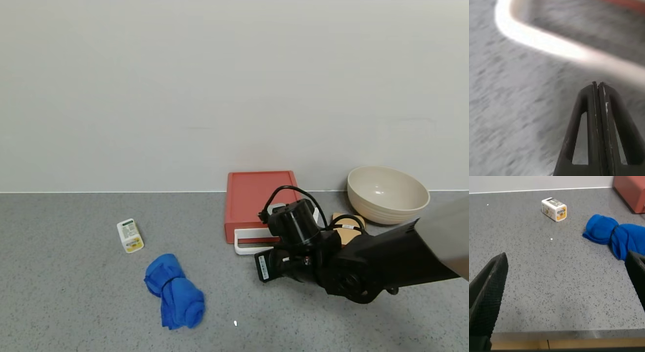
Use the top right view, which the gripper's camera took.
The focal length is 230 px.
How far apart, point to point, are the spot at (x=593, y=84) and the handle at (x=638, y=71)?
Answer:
24 millimetres
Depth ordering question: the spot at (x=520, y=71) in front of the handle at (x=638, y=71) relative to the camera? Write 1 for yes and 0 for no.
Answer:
0
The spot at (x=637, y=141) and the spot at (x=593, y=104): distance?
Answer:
27 millimetres
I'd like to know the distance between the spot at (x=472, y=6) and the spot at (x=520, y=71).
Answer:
66 millimetres
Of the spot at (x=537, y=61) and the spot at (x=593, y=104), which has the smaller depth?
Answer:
the spot at (x=593, y=104)
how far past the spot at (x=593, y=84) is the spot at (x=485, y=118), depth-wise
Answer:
55 millimetres
